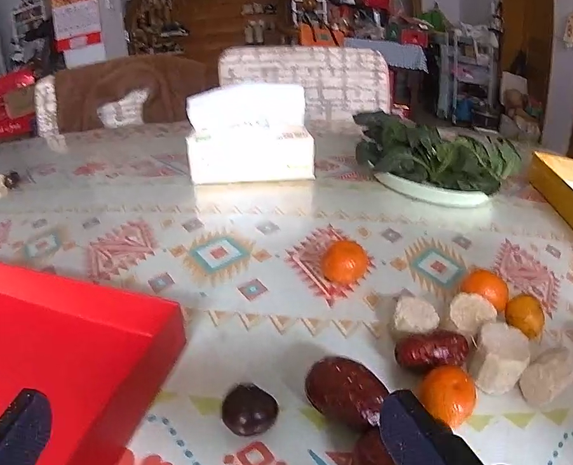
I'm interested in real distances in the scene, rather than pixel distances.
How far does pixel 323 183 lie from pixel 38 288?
0.314 meters

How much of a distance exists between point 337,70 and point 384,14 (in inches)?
95.76

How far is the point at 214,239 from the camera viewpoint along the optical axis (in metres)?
0.339

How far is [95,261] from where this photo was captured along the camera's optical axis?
309 millimetres

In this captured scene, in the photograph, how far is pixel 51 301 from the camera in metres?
0.243

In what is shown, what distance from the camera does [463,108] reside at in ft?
11.506

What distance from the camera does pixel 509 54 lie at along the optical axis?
121.55 inches

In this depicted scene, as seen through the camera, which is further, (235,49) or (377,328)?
(235,49)

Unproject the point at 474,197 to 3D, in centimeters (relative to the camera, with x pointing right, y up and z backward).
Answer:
(20.7, 4.2, -39.1)

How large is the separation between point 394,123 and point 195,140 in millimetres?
240

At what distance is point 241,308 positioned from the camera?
26.2 cm

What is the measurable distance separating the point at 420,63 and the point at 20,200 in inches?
110.85

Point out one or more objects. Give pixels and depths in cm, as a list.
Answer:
- orange mandarin [447,393]: 17.1 cm
- large date [345,390]: 17.4 cm

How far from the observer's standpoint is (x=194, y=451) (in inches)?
6.58

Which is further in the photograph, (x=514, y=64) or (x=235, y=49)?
(x=514, y=64)

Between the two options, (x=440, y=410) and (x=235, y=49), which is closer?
(x=440, y=410)

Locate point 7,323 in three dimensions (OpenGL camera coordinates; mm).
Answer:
(-205, -64, -231)

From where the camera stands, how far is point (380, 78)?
89.5 cm
